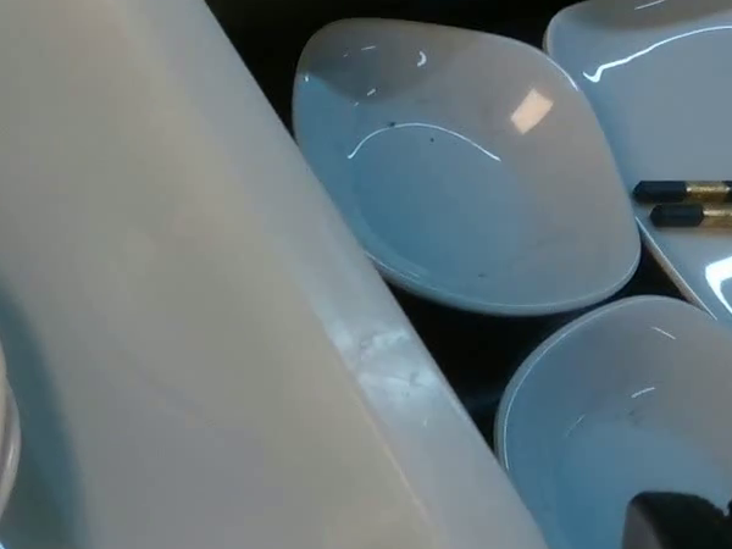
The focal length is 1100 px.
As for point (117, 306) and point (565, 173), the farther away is point (565, 173).
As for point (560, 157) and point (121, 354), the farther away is point (560, 157).
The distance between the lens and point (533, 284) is 39 centimetres.
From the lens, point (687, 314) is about 39 centimetres away.
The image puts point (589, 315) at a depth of 38 centimetres.
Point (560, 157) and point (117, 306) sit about 23 centimetres from each other.
